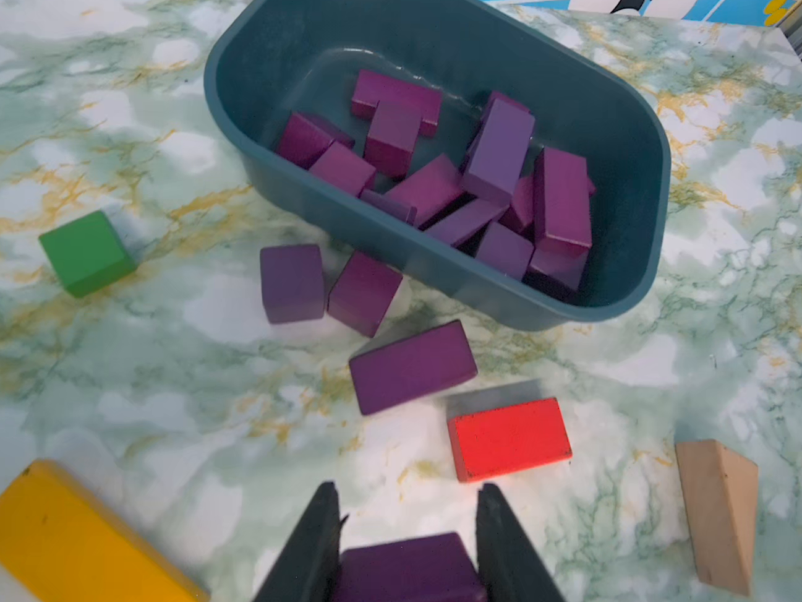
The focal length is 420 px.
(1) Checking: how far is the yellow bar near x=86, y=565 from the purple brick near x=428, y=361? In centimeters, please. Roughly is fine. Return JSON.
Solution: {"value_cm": 16}
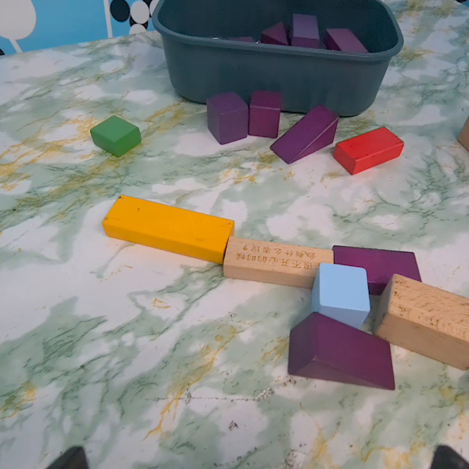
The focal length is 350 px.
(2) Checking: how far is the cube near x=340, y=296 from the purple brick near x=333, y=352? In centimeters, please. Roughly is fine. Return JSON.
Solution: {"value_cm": 3}
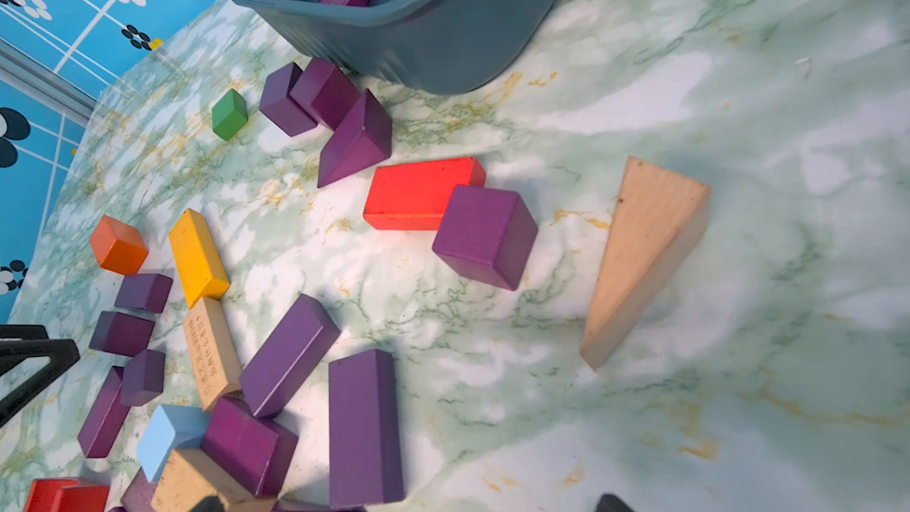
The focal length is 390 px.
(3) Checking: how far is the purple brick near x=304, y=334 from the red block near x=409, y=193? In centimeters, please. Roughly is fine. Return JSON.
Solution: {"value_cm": 9}
